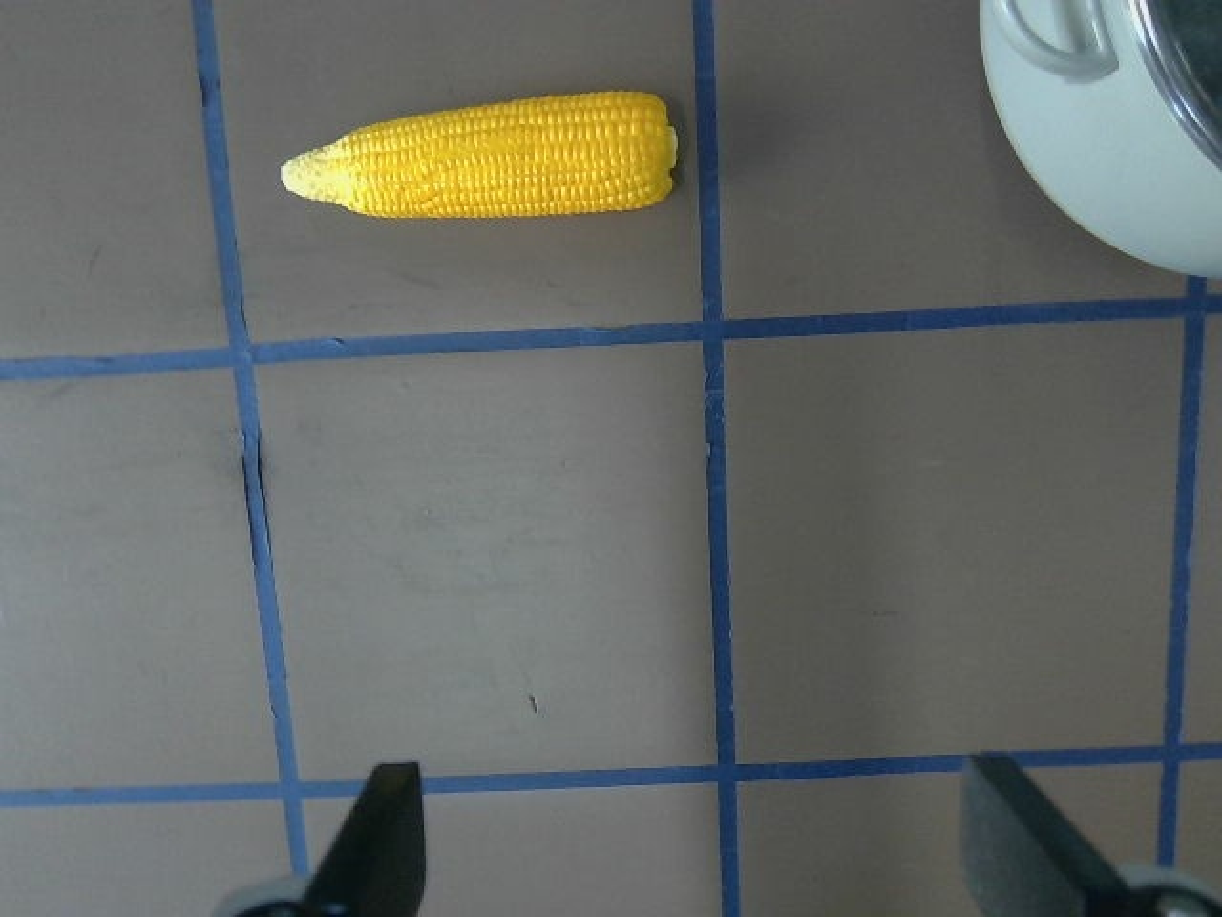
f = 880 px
- how long is the corn
Measure in mm. Roughly is fine. Number only.
= 184
- Tell me how wide the corn is. Measure in mm. Roughly is fine. Number only.
= 47
- In this picture, how far from the camera is the pot? Measure in mm. Roughly is fine. Number only.
= 323
